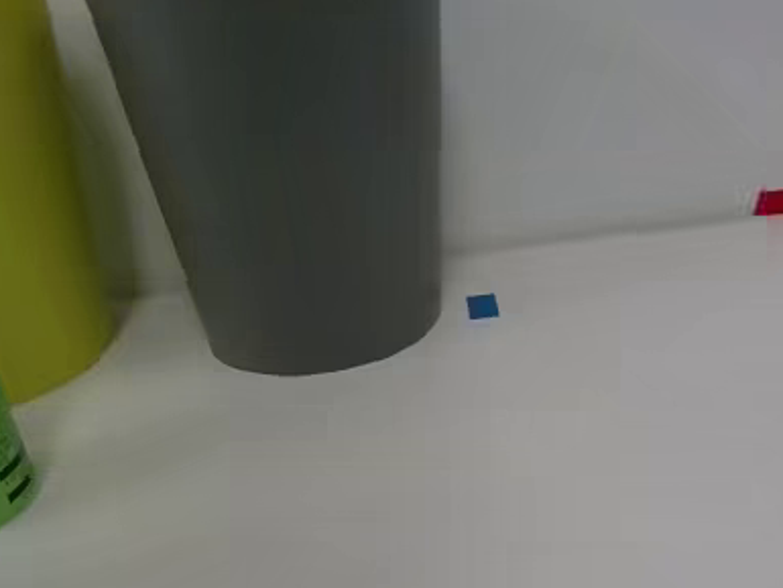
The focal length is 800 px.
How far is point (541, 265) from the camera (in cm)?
57.6
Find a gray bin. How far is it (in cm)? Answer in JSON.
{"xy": [291, 133], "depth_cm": 40.2}
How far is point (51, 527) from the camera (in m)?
0.378
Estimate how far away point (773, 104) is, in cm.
55.8
